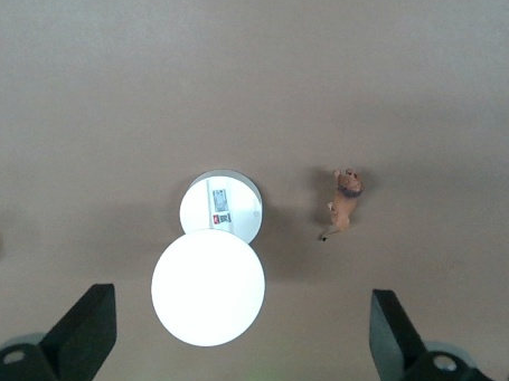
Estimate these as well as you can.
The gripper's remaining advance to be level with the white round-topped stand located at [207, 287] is 0.268 m.
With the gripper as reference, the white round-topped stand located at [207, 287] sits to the left.
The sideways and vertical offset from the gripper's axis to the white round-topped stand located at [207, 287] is 0.055 m left and 0.102 m down.
